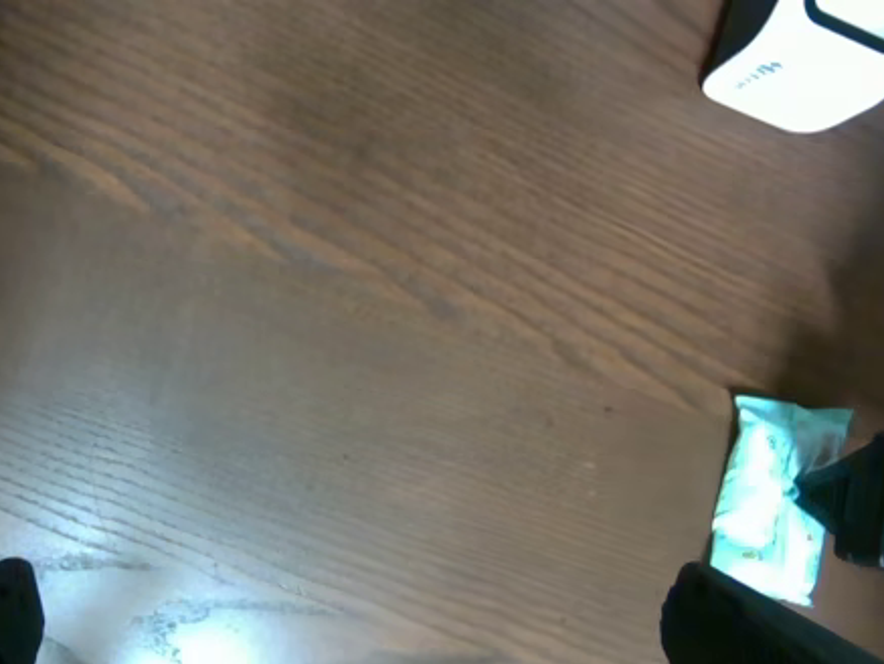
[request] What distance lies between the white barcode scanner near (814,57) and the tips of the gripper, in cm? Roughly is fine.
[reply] 41 centimetres
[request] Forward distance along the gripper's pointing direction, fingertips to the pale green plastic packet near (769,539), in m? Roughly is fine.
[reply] 0.27 metres
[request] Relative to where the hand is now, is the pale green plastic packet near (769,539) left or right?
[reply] Right
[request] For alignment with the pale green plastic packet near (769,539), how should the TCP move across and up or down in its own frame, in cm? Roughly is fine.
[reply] Right 28 centimetres, down 22 centimetres
